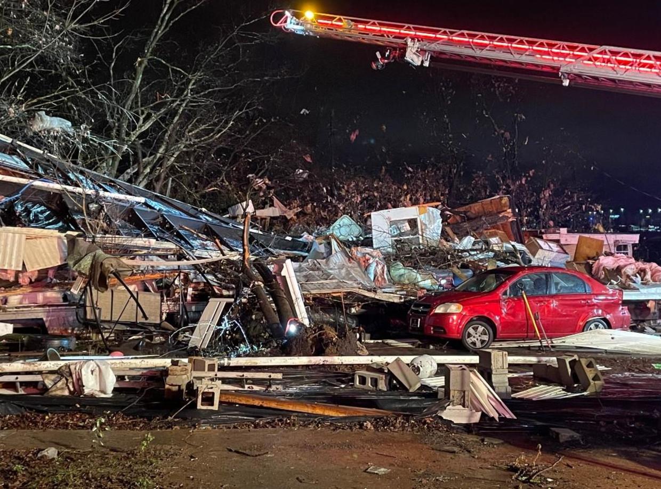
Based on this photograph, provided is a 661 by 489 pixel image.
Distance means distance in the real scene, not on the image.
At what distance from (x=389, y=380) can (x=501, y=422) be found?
4.97 feet

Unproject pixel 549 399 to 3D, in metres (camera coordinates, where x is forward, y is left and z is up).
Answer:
(6.72, -2.79, -1.98)

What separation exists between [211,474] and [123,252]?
6.49 metres

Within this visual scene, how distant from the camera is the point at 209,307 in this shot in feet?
32.2

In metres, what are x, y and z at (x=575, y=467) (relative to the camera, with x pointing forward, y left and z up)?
(4.67, -2.18, -1.98)

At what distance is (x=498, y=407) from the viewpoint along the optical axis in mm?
6090

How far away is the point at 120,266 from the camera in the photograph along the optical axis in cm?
814

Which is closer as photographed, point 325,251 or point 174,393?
point 174,393

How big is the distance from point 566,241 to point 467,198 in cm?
913

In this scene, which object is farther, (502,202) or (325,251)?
(502,202)

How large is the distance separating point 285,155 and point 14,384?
19.0 metres

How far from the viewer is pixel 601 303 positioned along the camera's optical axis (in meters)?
11.0

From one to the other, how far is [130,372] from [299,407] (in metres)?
2.59

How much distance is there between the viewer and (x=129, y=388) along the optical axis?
23.1 feet

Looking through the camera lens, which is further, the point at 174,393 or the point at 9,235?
the point at 9,235

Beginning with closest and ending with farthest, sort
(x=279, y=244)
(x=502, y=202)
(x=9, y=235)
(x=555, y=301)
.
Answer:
(x=9, y=235) → (x=555, y=301) → (x=279, y=244) → (x=502, y=202)

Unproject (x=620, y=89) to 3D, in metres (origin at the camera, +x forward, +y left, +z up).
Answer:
(11.91, -6.57, 3.52)

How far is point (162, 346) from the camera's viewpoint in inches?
394

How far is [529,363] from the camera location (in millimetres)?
8812

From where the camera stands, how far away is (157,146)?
817 inches

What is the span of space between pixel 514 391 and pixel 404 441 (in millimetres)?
2636

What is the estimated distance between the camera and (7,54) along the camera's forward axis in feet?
43.1

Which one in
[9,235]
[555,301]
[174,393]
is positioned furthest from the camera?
[555,301]
